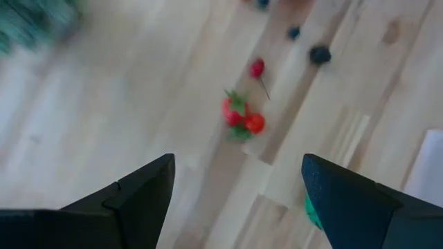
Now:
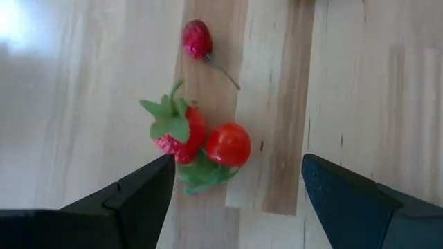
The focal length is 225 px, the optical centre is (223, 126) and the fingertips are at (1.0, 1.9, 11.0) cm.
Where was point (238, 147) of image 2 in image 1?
[258, 125]
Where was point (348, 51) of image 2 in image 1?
[325, 99]
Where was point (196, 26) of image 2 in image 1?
[261, 63]
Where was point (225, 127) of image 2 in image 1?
[256, 114]
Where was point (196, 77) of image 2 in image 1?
[250, 86]
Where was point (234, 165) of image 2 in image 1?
[253, 132]
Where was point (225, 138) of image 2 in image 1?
[255, 119]
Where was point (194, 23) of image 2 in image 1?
[258, 59]
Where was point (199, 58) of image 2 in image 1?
[255, 77]
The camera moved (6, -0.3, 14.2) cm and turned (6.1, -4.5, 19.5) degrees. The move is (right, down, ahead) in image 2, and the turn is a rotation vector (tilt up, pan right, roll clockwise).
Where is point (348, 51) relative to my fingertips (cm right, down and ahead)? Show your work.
Match in image 1: (325, 99)
Lens distortion: small
Corrected for the turn = (325, 99) rotated by (-6.1, 4.5, -19.5) degrees = (334, 86)
Shift in y = 86 - 51 = 35 px
Pixels from centre = 86 - 126 = -40 px
Depth = (focal length * move down - pixels from centre * move ahead) / shift = (225 * (-0.3) - (-40) * 14.2) / 35 = (-67.5 - (-568)) / 35 = 500.5 / 35 = 14.3 cm
Right of the camera: about 8.1 cm
Down from the camera: about -4.8 cm
From the fingertips = (right, down, depth) - fingertips = (8.1, -4.8, 14.3) - (1.0, 1.9, 11.0) = (7.1, -6.7, 3.3) cm
Would closing now pinch that exact spot? no
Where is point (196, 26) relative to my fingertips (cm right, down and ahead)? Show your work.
Match in image 1: (261, 63)
Lens distortion: small
Corrected for the turn = (261, 63) rotated by (-6.1, 4.5, -19.5) degrees = (259, 75)
Shift in x = 259 - 196 = 63 px
Pixels from centre = 259 - 223 = 36 px
Depth = (focal length * move right - pixels from centre * move ahead) / shift = (225 * 6 - 36 * 14.2) / 63 = (1350 - 511.2) / 63 = 838.8 / 63 = 13.3 cm
Right of the camera = (x - centre x) * depth / focal length = (196 - 223) * 13.3 / 225 = -1.6 cm
Down from the camera = (y - centre y) * depth / focal length = (26 - 126) * 13.3 / 225 = -5.9 cm
From the fingertips = (right, down, depth) - fingertips = (-1.6, -5.9, 13.3) - (1.0, 1.9, 11.0) = (-2.6, -7.8, 2.3) cm
Would closing now pinch that exact spot? no
